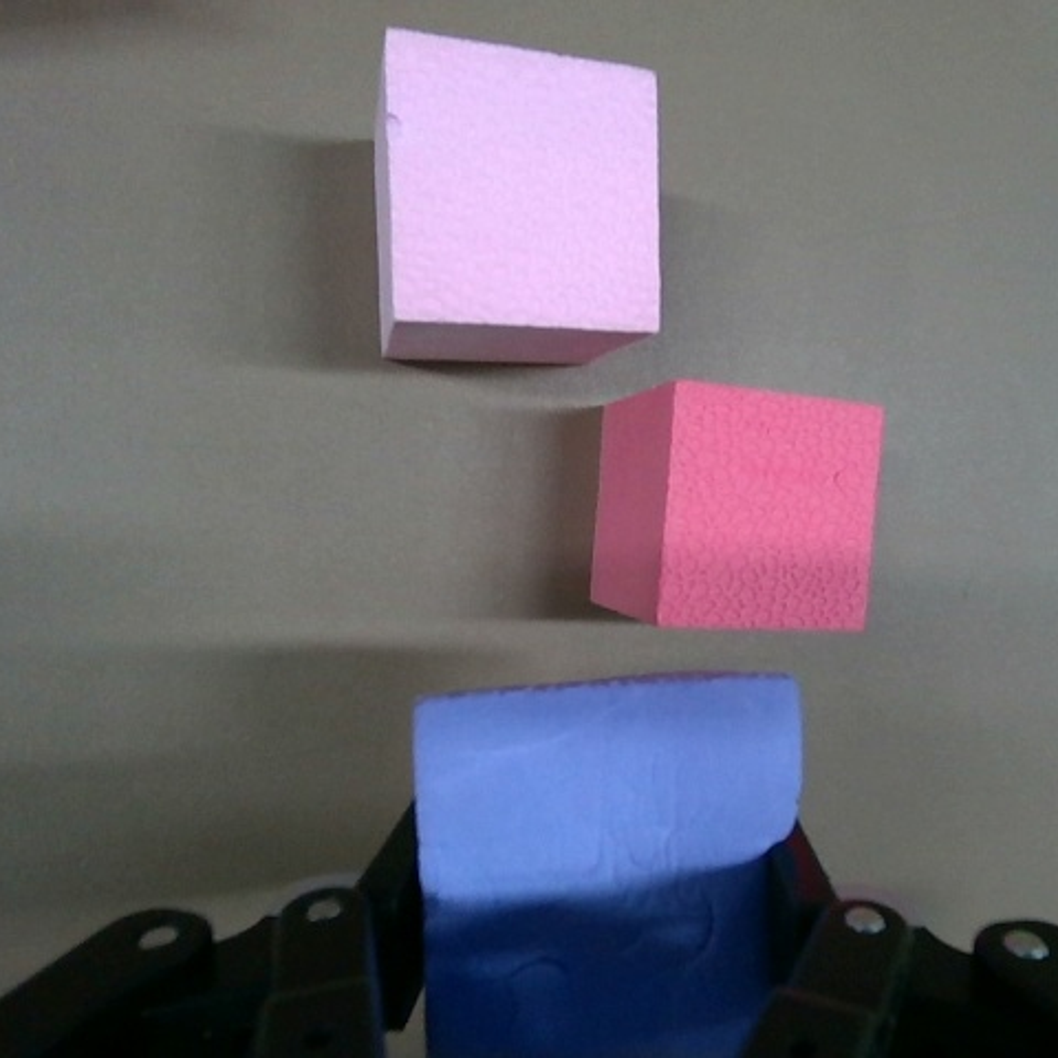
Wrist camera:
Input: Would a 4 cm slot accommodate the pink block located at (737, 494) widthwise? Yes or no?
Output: No
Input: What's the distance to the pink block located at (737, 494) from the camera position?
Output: 21.0 cm or so.
